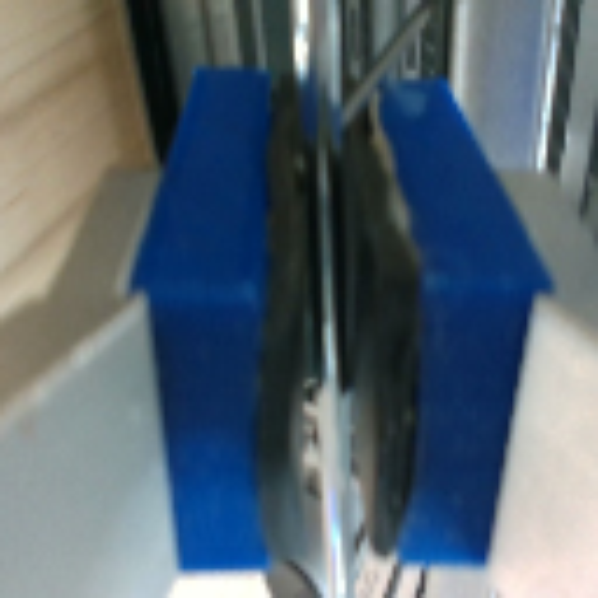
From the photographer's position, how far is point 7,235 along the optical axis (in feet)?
0.473

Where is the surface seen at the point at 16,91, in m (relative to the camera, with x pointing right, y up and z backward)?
(-0.068, 0.037, -0.141)

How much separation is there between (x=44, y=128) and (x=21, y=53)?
0.015 metres

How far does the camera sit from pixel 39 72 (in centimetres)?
14.5

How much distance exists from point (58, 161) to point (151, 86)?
0.094ft

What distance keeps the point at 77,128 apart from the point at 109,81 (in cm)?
1.5

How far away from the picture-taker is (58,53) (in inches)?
5.86

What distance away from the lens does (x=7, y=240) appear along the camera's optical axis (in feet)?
0.474

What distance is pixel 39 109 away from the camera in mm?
147

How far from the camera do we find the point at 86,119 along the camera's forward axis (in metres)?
0.159

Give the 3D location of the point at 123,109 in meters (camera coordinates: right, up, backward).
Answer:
(-0.052, 0.041, -0.170)

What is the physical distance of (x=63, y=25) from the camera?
0.488ft

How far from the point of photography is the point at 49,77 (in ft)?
0.484

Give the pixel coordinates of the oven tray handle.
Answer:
[329, 282]
